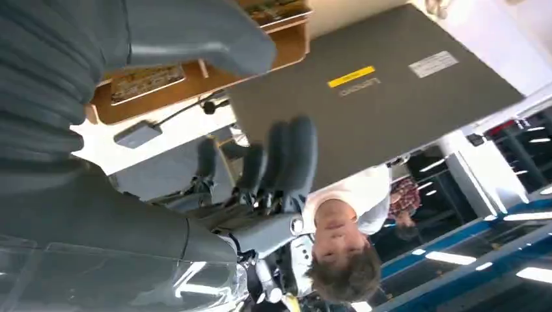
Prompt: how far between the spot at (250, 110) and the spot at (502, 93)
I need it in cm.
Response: Estimated: 34.7cm.

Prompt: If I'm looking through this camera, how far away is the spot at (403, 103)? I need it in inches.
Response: 15.3in, roughly.

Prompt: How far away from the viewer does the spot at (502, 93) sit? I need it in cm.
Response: The spot at (502, 93) sits about 37.7cm away.

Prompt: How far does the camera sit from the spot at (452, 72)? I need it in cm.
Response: Around 40.5cm.

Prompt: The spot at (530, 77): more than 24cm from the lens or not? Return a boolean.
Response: true

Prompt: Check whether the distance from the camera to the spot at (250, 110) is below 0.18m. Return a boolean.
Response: false

